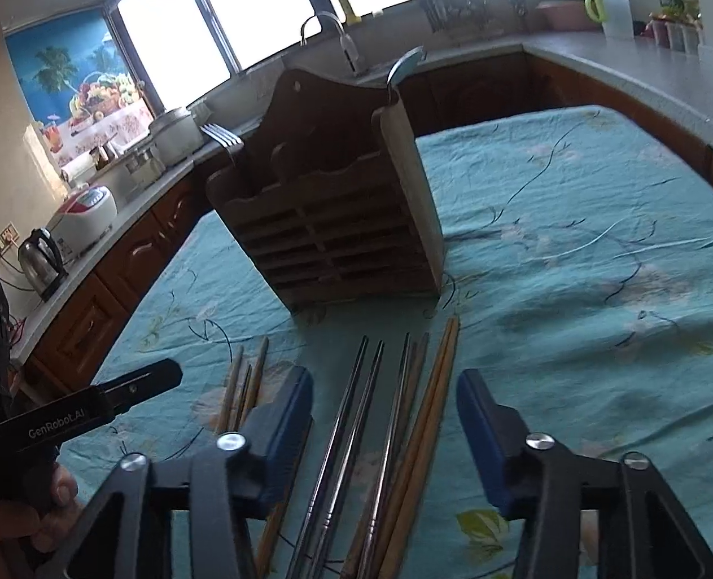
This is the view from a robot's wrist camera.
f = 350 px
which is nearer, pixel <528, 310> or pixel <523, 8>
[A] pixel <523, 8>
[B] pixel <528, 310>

B

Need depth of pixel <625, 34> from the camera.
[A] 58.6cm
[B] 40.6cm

A

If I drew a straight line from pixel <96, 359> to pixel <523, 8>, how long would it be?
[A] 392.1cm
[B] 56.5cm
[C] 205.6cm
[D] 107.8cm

C

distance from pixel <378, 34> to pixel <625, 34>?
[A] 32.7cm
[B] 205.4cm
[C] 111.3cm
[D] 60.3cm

C

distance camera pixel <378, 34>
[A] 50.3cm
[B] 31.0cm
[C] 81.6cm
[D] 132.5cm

D

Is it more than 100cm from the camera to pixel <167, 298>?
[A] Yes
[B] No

B

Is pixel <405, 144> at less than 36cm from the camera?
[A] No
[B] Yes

B

